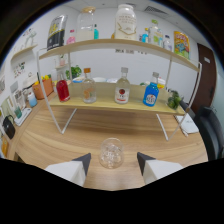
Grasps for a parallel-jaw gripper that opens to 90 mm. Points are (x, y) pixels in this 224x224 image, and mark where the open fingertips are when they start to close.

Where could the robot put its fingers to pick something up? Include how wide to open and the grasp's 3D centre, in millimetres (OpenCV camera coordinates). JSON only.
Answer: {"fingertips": [[96, 153], [126, 155]], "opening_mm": 90, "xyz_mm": [-1, 124, 236]}

